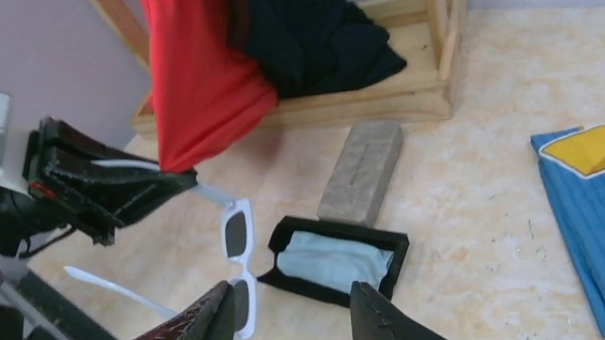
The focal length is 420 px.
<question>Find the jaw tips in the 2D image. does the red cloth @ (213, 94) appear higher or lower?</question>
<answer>higher</answer>
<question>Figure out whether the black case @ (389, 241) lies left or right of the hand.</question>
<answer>right</answer>
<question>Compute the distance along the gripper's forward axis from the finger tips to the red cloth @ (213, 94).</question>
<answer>0.322 meters</answer>
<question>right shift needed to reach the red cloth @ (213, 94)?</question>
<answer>nope</answer>
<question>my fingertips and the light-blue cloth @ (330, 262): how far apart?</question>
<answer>0.345 meters</answer>
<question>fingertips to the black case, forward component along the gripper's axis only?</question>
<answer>0.206 meters</answer>
